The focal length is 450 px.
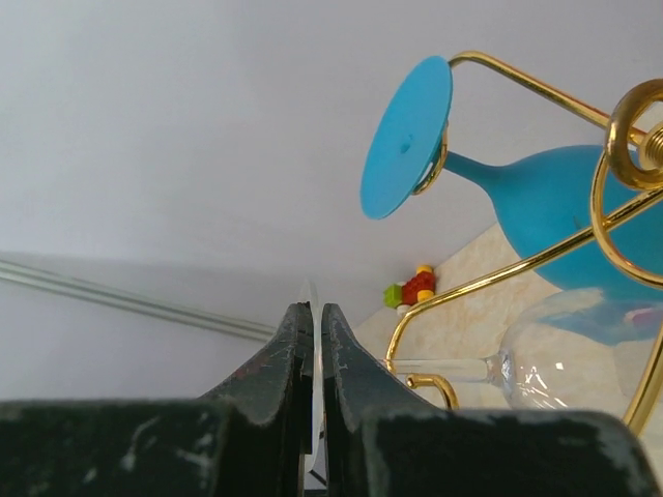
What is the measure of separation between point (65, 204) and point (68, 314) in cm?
29.0

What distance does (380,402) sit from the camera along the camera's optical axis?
75 millimetres

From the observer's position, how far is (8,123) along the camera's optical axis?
0.578 metres

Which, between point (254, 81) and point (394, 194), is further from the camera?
point (254, 81)

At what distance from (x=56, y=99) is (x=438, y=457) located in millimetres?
646

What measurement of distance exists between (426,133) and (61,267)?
909 mm

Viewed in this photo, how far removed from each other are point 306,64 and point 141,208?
1.248 ft

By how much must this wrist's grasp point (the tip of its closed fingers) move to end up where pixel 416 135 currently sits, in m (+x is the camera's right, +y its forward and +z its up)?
(0.040, 0.038, 0.069)

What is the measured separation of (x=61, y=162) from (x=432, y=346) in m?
0.623

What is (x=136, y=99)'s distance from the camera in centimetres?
53.4

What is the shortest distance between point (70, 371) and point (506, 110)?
0.868 metres

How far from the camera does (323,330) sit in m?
0.121

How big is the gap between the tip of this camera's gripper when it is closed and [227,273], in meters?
0.737

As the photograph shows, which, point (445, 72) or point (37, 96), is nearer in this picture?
point (445, 72)

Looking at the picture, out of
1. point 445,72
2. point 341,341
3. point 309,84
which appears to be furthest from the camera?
point 309,84

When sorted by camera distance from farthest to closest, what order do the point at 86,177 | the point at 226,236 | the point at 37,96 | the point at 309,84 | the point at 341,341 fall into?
the point at 226,236, the point at 86,177, the point at 37,96, the point at 309,84, the point at 341,341

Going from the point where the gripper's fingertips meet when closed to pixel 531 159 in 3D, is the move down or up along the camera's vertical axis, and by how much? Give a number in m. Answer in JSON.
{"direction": "up", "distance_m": 0.064}

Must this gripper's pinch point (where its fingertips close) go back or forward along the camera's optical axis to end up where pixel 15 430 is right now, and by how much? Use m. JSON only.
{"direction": "back", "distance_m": 0.117}

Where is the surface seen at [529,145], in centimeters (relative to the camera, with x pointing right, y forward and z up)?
(24.1, 54.3, 12.5)

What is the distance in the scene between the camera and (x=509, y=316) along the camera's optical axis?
22.98 inches

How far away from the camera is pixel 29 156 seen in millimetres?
626

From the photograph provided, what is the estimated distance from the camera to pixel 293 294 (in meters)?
0.903

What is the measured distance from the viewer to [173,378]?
92.0 cm

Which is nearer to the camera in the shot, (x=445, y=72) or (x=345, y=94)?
(x=445, y=72)

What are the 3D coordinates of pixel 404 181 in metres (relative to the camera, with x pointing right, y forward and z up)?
(0.030, 0.184, 0.027)

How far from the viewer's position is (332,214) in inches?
27.09

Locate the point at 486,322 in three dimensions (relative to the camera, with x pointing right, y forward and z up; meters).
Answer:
(0.216, 0.623, -0.103)
